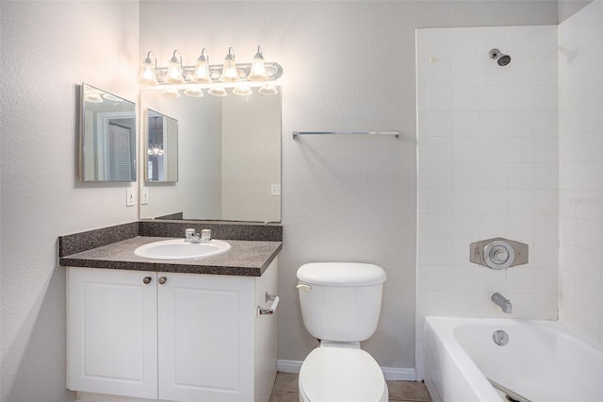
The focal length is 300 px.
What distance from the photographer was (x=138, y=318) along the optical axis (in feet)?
4.43

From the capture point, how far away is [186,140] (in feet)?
6.13

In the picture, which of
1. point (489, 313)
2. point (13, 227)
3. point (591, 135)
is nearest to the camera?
point (13, 227)

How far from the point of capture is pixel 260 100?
179 centimetres

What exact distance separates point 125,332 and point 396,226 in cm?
148

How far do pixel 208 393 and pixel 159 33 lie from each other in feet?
6.73

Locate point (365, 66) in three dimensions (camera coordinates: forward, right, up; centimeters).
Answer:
(175, 37, 79)

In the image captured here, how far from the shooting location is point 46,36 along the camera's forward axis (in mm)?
1311

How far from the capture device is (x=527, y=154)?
167 centimetres

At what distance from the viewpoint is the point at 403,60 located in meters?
1.73

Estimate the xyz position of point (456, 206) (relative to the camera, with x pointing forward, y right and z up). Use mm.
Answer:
(1705, 887, -30)

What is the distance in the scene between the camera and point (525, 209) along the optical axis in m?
1.67

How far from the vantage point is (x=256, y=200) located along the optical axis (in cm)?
181

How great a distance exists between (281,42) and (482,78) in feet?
3.89

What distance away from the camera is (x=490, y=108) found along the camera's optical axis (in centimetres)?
168

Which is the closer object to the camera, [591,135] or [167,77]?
[591,135]

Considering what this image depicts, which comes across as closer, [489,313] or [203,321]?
[203,321]

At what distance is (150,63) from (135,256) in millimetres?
1124

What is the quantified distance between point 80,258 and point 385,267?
157 cm

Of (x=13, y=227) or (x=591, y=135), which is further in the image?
(x=591, y=135)

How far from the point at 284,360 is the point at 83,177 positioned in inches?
59.2

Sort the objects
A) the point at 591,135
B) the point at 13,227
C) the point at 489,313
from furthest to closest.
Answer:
the point at 489,313 > the point at 591,135 > the point at 13,227

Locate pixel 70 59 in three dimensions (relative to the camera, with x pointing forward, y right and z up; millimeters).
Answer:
(1425, -1107, 674)
